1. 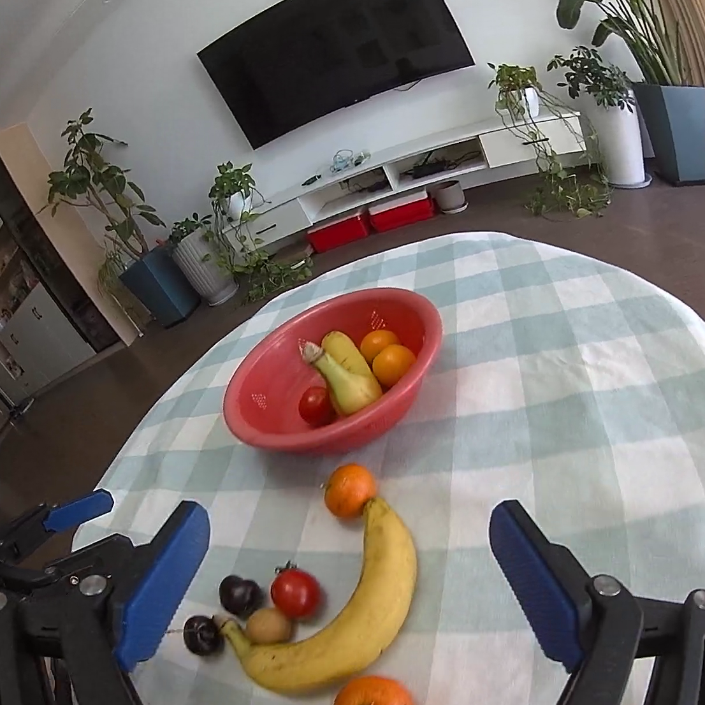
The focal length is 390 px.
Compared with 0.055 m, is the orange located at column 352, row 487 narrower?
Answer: Yes.
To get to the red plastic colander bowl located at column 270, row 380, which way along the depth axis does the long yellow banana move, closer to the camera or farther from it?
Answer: Farther.
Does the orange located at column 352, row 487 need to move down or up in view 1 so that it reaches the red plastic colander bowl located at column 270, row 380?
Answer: Up.
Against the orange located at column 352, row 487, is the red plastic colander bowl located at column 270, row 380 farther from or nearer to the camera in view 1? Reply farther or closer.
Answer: Farther.
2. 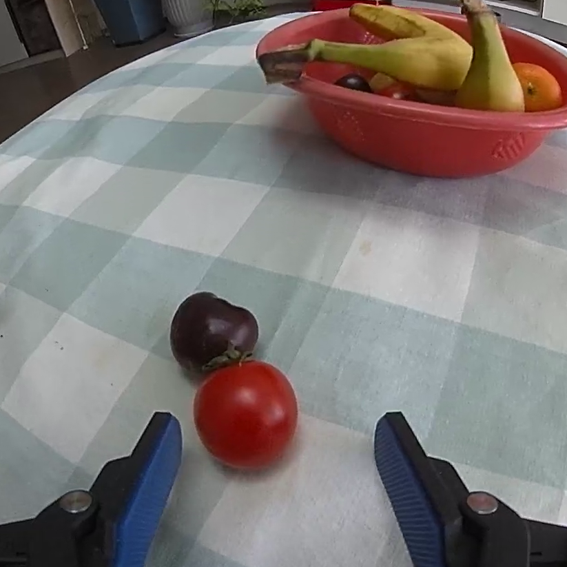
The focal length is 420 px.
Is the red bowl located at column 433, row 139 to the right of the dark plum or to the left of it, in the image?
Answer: Right.
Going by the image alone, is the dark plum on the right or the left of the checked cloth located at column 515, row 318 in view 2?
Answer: Left.
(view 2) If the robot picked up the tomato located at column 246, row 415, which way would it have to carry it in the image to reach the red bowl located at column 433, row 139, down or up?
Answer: Up.
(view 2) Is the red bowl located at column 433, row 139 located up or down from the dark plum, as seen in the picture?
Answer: Up.
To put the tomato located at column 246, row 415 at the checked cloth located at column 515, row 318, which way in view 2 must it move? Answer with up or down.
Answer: Up.
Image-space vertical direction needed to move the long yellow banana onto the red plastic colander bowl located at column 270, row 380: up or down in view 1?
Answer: Up.
